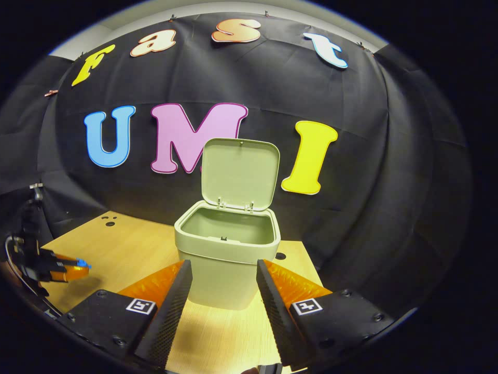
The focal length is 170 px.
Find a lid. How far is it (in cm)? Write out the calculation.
Location: (239, 174)
Opposite edges: (201, 170), (276, 178)
Size in the image = sqrt((276 - 201)^2 + (178 - 170)^2) = 75 px
Real size ≈ 19.7 cm
Distance = focal length * real size / size in the image = 170 * 19.7 / 75 = 44.7 cm
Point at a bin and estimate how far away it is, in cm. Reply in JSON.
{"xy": [227, 254], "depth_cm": 26.6}
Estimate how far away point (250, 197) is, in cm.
43.6
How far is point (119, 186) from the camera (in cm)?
69.2
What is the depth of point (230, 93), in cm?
47.1
